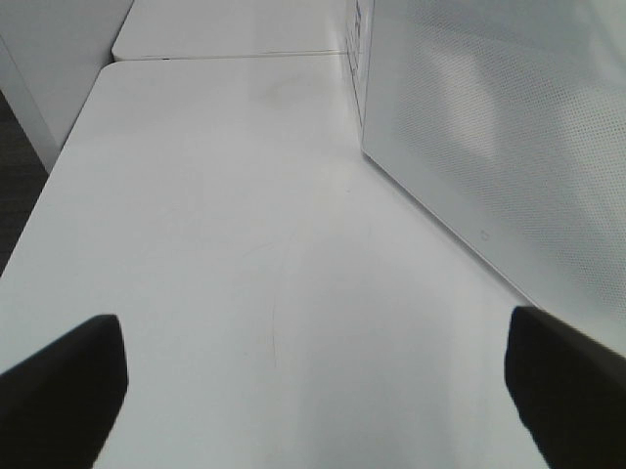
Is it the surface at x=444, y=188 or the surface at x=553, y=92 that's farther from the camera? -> The surface at x=444, y=188 lies farther out.
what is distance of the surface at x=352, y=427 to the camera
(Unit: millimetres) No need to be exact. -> It's roughly 346 millimeters from the lens.
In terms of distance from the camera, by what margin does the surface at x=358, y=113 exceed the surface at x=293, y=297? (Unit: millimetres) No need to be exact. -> Close to 177 millimeters.
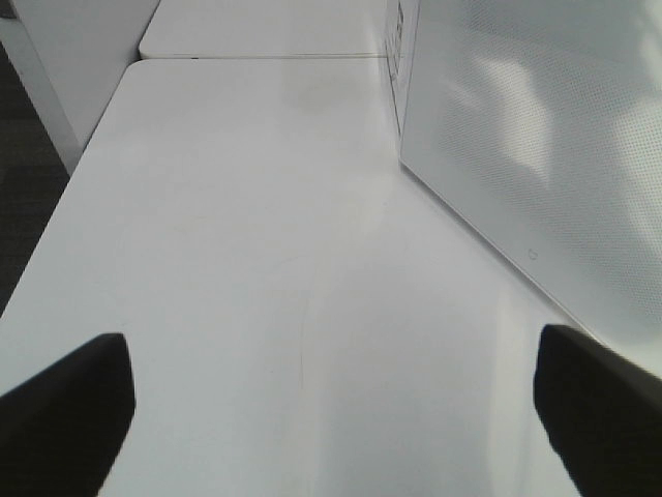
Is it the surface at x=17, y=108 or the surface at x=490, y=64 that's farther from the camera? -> The surface at x=17, y=108 lies farther out.
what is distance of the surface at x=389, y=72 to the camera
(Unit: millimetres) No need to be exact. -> It's roughly 643 millimeters from the lens.
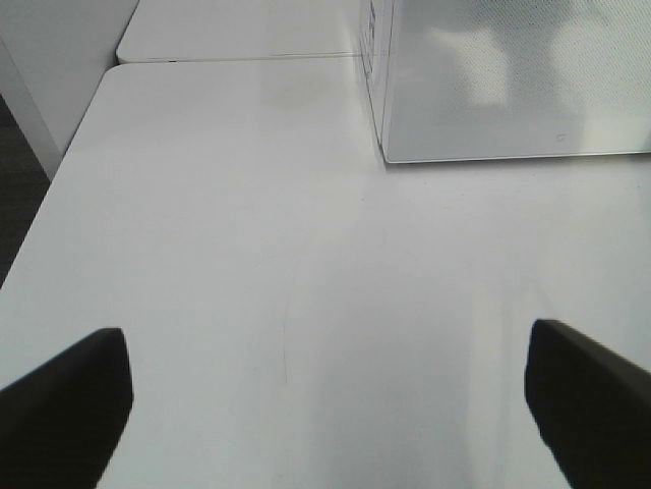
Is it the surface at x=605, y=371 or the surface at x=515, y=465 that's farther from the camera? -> The surface at x=515, y=465 lies farther out.
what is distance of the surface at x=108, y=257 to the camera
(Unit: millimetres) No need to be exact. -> It's roughly 467 millimeters from the lens.
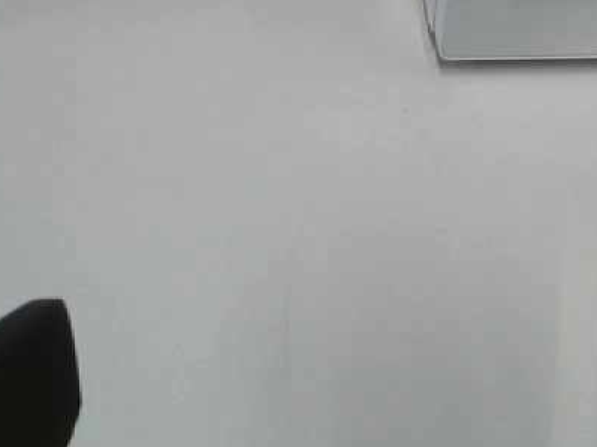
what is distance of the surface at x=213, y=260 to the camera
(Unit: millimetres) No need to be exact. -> It's roughly 438 millimeters from the lens.
